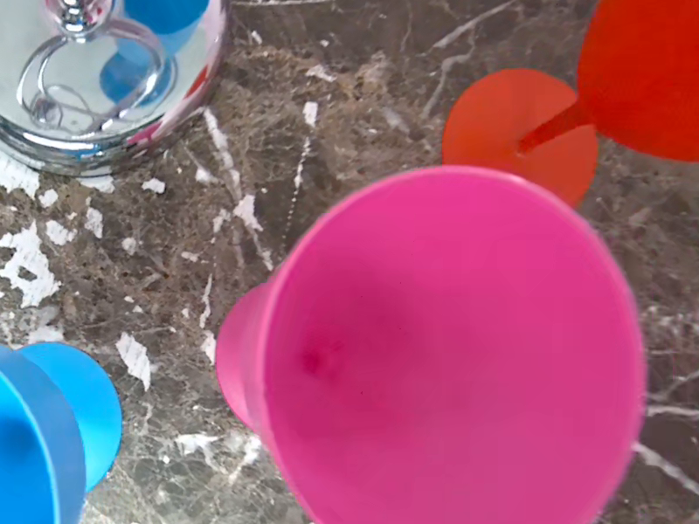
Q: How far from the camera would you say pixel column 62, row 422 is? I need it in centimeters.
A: 14.1 centimeters
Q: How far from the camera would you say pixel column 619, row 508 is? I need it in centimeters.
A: 33.1 centimeters
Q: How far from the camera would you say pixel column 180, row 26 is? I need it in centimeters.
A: 28.0 centimeters
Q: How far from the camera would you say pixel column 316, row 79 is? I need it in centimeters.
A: 31.6 centimeters
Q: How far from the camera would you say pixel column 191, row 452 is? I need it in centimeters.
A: 27.4 centimeters
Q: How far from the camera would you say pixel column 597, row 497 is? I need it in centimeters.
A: 14.5 centimeters
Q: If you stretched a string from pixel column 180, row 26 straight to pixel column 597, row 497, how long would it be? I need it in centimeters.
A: 24.3 centimeters
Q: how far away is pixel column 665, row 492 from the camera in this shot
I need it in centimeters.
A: 33.9 centimeters
